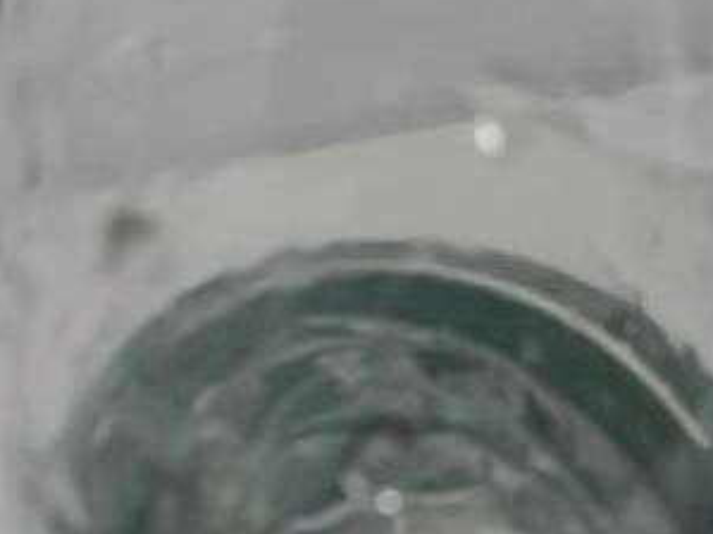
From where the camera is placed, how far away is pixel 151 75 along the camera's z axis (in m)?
0.311

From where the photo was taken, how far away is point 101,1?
11.90 inches

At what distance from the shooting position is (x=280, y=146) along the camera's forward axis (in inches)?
12.50

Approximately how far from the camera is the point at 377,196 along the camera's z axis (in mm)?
301

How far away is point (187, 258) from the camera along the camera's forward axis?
0.286 metres

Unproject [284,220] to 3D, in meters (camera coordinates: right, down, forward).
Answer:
(-0.018, -0.012, 0.295)

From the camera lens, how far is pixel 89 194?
0.997ft

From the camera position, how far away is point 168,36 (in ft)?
1.018

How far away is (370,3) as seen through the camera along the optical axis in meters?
0.323

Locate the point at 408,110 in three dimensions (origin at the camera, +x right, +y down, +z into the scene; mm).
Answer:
(15, -44, 326)

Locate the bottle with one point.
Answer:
(423, 415)
